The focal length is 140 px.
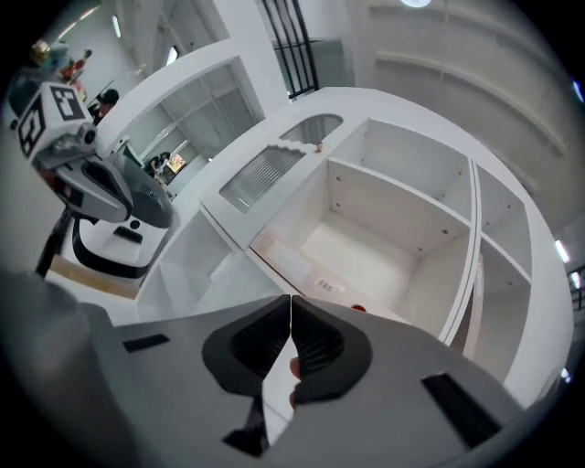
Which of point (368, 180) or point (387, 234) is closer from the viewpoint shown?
point (368, 180)

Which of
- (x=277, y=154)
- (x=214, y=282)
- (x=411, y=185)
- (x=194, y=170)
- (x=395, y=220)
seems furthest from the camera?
(x=194, y=170)

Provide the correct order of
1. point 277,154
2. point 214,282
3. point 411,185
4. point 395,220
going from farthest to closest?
point 411,185 > point 277,154 > point 395,220 > point 214,282

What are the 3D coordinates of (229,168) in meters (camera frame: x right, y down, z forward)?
(-0.218, -0.216, 0.424)

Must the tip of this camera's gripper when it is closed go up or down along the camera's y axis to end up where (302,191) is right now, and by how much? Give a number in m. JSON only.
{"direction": "up", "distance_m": 0.151}

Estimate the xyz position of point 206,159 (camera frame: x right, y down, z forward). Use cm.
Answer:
(-326.4, -270.1, 430.0)

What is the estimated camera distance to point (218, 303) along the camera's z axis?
301 millimetres

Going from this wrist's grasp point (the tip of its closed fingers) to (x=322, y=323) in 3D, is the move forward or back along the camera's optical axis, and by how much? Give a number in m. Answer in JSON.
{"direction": "back", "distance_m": 0.036}

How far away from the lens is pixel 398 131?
13.72 inches

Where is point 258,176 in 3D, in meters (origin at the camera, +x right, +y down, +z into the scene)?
(-0.101, -0.156, 0.368)

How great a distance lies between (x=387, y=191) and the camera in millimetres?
282

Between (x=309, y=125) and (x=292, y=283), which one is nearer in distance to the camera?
(x=292, y=283)

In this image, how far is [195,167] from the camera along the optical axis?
4.25 meters

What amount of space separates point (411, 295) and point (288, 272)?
378 millimetres

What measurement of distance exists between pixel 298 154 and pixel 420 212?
0.34 metres

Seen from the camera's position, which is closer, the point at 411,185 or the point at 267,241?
the point at 267,241

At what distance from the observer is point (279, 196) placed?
0.30m

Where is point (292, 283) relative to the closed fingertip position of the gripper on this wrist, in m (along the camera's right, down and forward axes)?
(0.004, 0.034, 0.118)

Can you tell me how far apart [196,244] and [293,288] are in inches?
16.62

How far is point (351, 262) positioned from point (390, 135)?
483 mm

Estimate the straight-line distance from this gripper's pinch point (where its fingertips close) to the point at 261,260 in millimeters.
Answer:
166

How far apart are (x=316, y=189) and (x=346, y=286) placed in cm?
26.5

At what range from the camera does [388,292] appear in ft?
1.16

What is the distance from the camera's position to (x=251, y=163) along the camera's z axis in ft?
1.34

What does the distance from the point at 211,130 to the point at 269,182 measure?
135.49 inches

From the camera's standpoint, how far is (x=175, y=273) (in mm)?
370

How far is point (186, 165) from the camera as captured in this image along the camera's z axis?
4477mm
